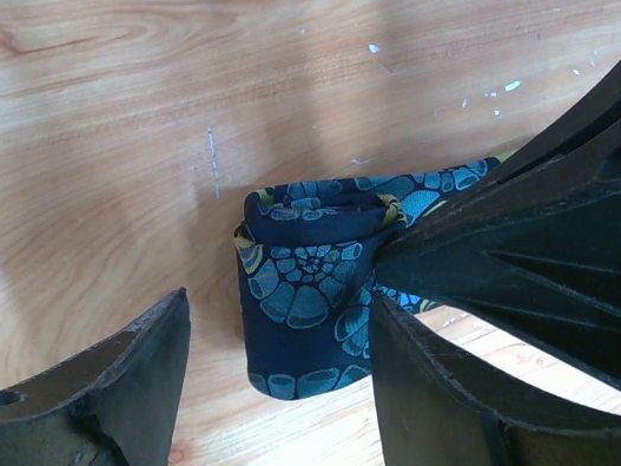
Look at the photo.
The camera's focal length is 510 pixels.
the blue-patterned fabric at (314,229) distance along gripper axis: 0.5 inches
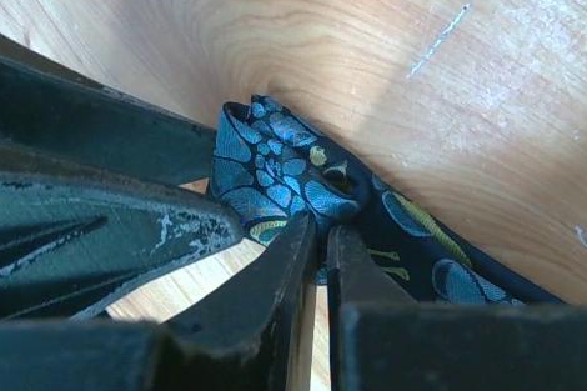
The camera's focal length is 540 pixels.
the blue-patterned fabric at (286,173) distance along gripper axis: 0.4 inches
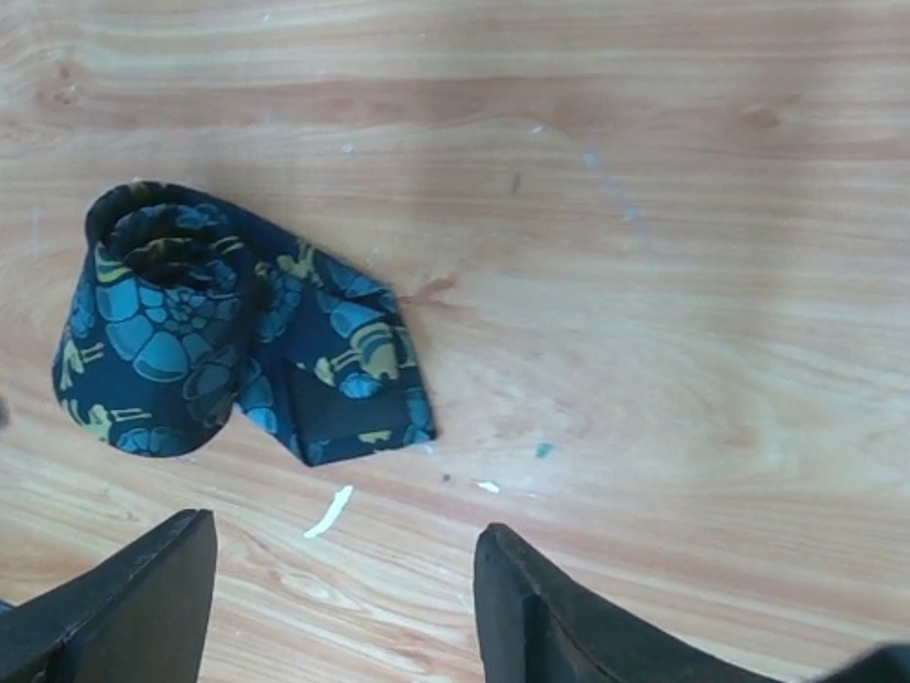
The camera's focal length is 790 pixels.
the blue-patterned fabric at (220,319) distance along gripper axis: 4.4 inches
